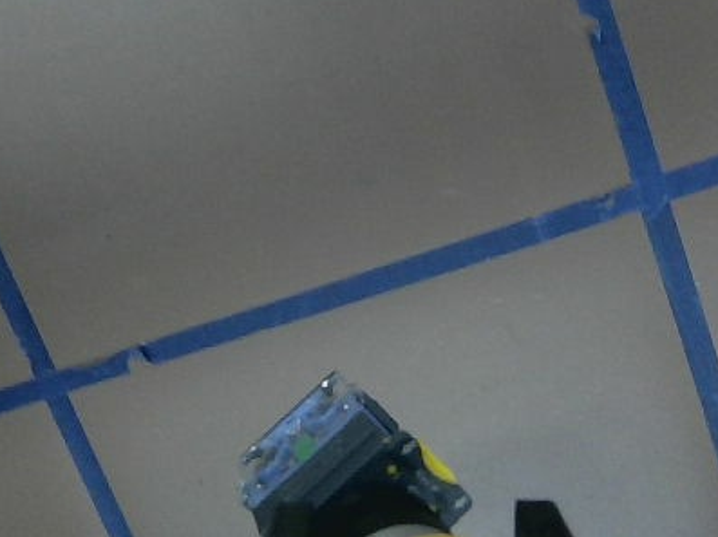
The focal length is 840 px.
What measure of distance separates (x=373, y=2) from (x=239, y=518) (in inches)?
8.24

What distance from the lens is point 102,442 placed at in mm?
345

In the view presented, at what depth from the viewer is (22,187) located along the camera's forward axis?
32.0cm

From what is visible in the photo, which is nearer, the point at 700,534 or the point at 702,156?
the point at 702,156

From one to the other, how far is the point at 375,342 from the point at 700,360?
0.12 metres

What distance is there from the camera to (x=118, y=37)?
30.0cm

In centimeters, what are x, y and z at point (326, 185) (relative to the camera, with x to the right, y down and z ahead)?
(-1.2, -3.0, 30.3)

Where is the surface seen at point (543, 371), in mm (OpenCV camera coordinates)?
(68, 38, 311)

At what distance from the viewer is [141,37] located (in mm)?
298

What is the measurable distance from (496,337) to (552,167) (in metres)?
0.07

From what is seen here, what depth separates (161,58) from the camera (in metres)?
0.30

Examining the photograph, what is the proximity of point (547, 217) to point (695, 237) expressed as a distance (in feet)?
0.17

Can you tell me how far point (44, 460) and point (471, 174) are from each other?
21.2 cm

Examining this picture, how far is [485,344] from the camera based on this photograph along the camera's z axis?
1.021ft

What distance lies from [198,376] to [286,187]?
0.09 m

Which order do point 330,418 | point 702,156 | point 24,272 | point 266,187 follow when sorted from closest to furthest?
point 330,418 → point 702,156 → point 266,187 → point 24,272

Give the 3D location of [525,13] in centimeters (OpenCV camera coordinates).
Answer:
(5.5, -8.5, 27.9)

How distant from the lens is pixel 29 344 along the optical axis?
33.7cm

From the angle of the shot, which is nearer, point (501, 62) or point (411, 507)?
point (411, 507)

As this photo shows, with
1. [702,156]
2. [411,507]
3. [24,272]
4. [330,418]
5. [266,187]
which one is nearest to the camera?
[411,507]

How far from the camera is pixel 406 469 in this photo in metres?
0.20

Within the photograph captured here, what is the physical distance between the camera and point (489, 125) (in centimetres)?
29.0

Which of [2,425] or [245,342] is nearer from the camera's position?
[245,342]
